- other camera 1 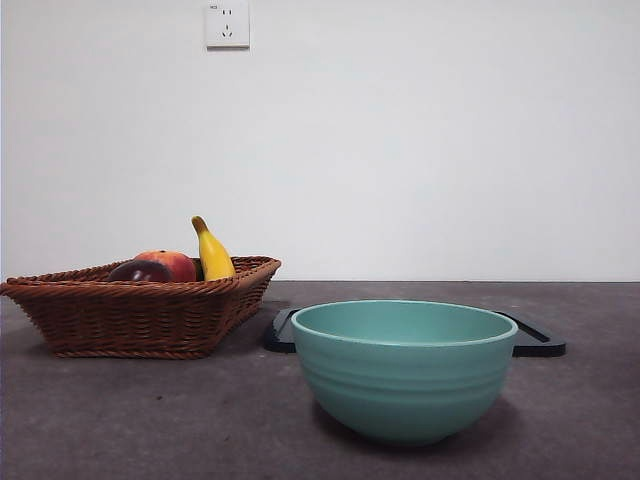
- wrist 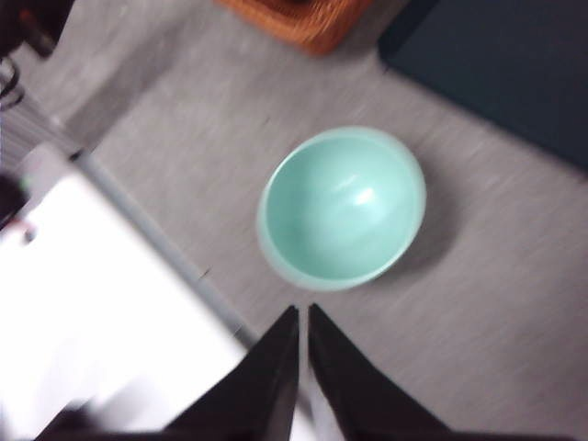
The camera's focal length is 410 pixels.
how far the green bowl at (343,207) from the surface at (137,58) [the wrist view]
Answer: Roughly 33.6 centimeters.
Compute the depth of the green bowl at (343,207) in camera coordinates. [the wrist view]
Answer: Roughly 35.4 centimeters.
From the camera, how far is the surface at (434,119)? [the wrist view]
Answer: Roughly 36.0 centimeters.
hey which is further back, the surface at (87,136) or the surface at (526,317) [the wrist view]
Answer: The surface at (87,136).
